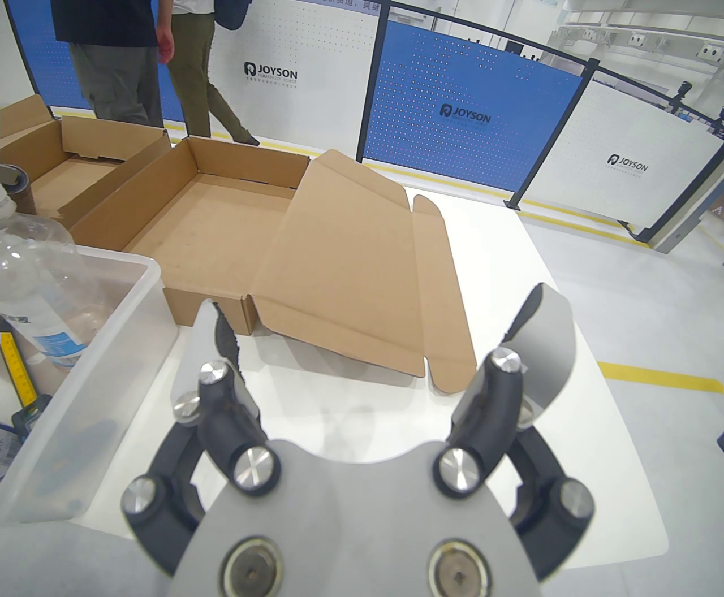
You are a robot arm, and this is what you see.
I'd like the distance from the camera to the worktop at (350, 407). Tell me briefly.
The worktop at (350, 407) appears at a camera distance of 27 cm.
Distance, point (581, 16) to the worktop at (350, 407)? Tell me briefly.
The distance from point (581, 16) to the worktop at (350, 407) is 381 cm.
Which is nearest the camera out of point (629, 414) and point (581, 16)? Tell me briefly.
Out of point (629, 414) and point (581, 16), closest to the camera is point (629, 414).
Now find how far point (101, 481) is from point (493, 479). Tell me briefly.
Measured in 3D, the distance from point (493, 479) to point (101, 481) is 33 cm.
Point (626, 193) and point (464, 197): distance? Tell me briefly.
The Euclidean distance from point (626, 193) to point (464, 197) measures 148 cm.
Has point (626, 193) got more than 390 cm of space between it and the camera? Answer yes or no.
no
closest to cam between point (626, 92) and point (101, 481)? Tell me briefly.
Comparing point (626, 92) with point (101, 481), the nearer to the camera is point (101, 481).
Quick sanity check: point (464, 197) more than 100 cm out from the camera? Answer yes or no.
yes
